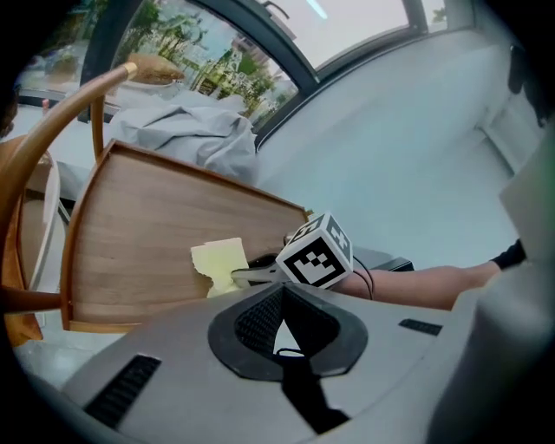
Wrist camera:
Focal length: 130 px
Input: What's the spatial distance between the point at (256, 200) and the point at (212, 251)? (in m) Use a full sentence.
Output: The point at (256, 200) and the point at (212, 251) are 0.207 m apart.
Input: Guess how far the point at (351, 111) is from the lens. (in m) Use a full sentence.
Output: The point at (351, 111) appears at a camera distance of 0.359 m.
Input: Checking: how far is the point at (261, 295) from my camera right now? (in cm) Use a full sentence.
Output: The distance between the lens and the point at (261, 295) is 8.1 cm.
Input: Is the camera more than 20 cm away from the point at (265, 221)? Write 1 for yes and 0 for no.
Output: 1
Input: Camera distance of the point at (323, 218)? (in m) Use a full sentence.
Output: The range from the camera to the point at (323, 218) is 0.158 m.
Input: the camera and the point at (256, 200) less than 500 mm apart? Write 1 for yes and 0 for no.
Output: 1
